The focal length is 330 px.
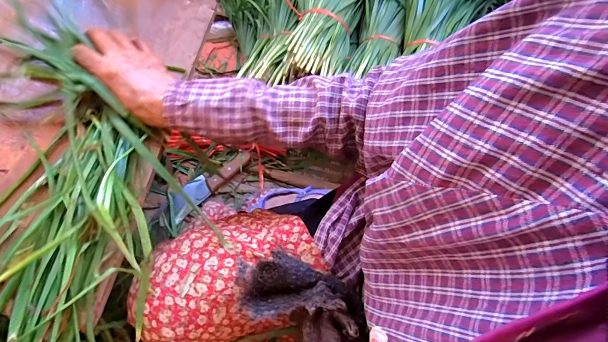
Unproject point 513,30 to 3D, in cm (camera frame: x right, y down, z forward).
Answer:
(11.7, -7.9, 18.3)

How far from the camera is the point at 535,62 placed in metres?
0.150

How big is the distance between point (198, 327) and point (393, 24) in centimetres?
62.2

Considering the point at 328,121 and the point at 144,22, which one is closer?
the point at 328,121

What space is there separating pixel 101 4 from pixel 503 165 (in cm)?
50.9

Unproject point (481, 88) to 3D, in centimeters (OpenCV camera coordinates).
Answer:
(9.0, -4.2, 16.7)

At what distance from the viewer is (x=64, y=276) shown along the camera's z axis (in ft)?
0.970

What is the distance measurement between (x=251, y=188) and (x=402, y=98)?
0.565 metres

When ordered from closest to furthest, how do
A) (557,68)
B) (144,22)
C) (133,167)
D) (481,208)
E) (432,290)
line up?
(557,68)
(481,208)
(432,290)
(133,167)
(144,22)

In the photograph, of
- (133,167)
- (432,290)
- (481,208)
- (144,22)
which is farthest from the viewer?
(144,22)

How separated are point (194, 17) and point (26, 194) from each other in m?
0.299

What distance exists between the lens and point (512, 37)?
185mm

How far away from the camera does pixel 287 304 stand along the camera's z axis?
32.8 cm

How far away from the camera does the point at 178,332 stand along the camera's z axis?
34.2cm

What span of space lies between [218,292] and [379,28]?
56.9 cm

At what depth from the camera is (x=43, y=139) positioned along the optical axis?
0.363 m

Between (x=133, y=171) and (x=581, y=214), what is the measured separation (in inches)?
14.71

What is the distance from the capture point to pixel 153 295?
34.2cm

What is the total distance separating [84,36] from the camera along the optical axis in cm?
35.8

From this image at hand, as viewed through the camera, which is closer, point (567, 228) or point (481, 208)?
point (567, 228)

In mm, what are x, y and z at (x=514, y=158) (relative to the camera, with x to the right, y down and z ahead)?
(100, -6, 156)

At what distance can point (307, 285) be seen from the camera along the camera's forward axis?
1.122 ft

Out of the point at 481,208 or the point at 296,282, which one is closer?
the point at 481,208
